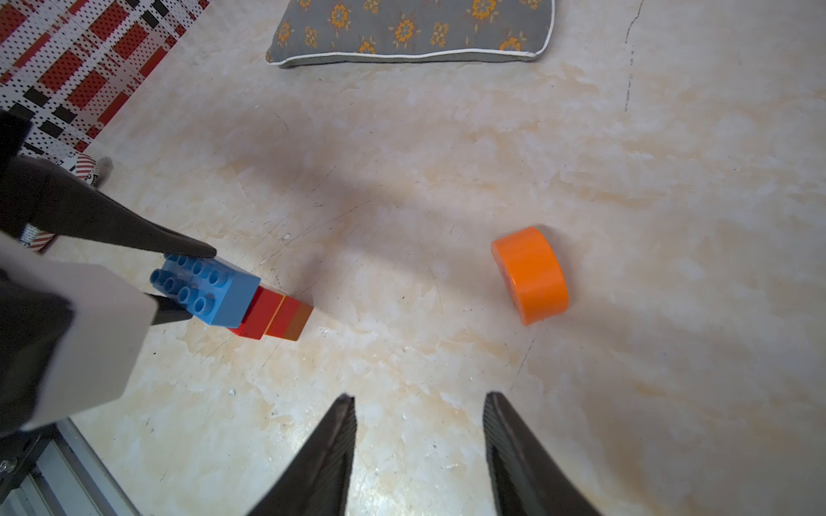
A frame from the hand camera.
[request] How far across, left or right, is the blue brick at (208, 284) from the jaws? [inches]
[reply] Left 4.8in
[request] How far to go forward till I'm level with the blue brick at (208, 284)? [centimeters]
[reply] 7.9cm
